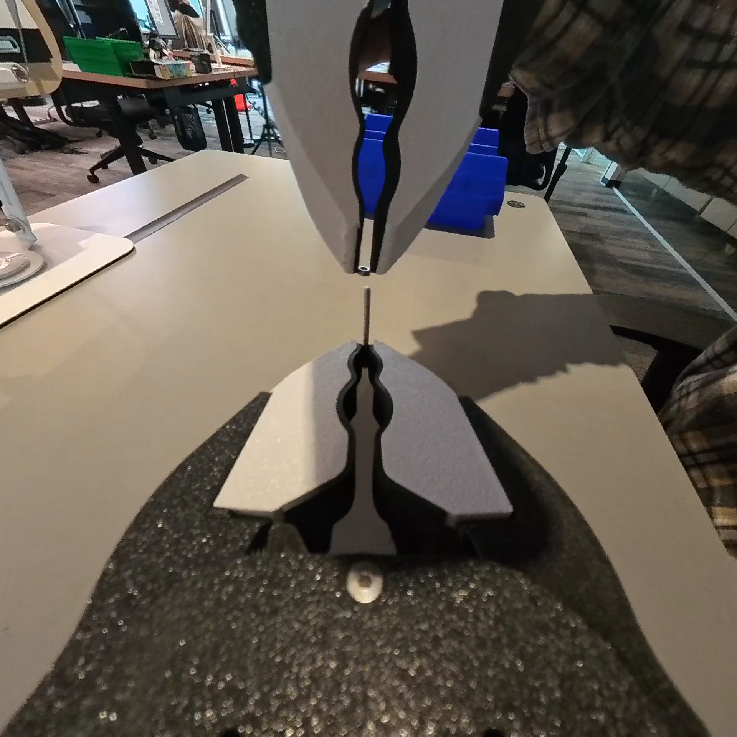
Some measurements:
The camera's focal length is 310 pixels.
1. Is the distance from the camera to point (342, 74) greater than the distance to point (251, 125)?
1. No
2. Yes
1.
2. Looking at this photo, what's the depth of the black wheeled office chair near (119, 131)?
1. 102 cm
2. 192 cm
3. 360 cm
2.
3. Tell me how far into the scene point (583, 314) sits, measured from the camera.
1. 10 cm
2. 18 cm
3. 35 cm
3.
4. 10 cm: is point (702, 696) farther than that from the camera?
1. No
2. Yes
2.
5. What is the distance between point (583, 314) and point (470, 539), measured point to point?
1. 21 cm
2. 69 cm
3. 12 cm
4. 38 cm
4.
